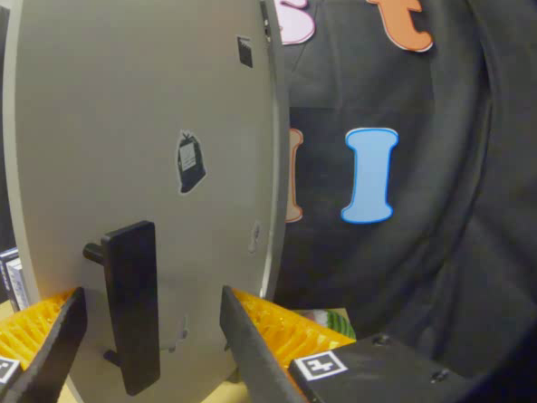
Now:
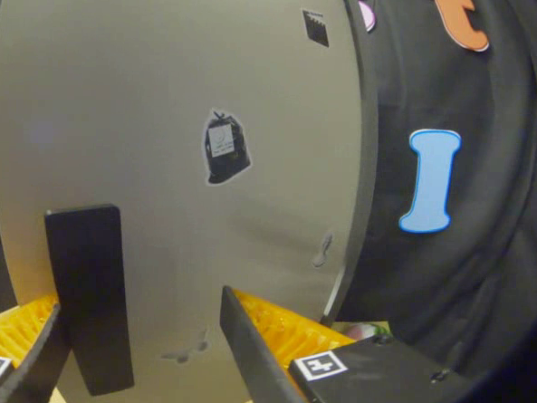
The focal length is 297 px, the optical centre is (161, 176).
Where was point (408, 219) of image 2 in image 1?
[350, 211]
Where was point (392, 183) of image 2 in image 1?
[328, 179]
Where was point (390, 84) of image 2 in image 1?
[327, 89]
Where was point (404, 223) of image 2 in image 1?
[345, 215]
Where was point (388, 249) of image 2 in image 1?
[333, 240]
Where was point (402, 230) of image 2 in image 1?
[344, 221]
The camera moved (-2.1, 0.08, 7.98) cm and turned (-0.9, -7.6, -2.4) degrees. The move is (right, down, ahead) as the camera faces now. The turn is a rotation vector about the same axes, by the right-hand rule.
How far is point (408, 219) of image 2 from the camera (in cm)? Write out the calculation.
Same point in image 1: (350, 211)
Lens distortion: too large to triangulate
Depth by eye ≈ 58.4 cm
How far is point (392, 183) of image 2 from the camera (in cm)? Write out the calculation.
Same point in image 1: (328, 179)
Lens distortion: too large to triangulate
Depth by eye ≈ 60.5 cm
